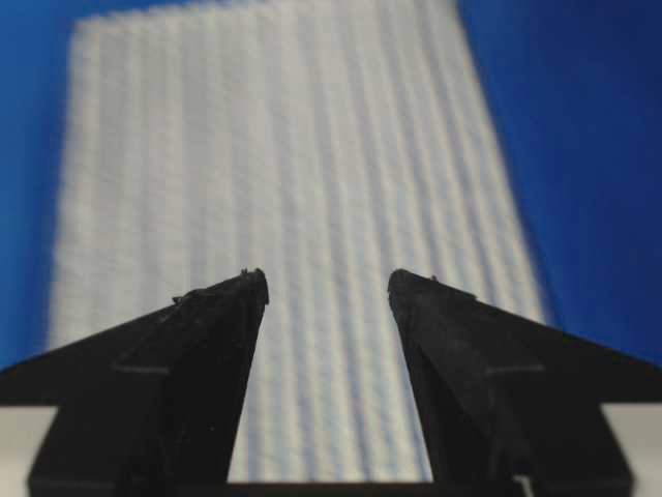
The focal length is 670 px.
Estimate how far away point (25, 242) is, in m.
0.402
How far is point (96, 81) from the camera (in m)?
0.464
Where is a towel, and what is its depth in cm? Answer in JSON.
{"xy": [280, 186], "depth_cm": 41.9}
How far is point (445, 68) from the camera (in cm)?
46.7
